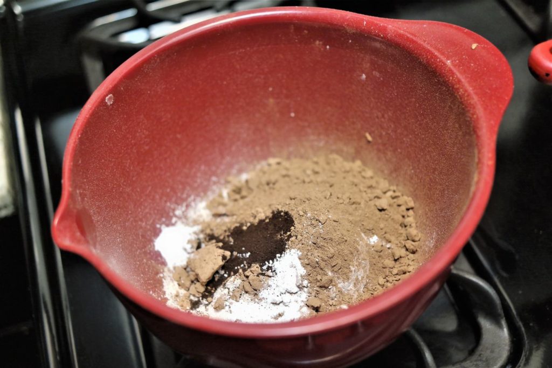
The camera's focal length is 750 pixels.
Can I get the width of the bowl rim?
Roughly 208 mm
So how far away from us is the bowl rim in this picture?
Roughly 324 mm
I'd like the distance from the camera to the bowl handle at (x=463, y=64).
Roughly 386 mm
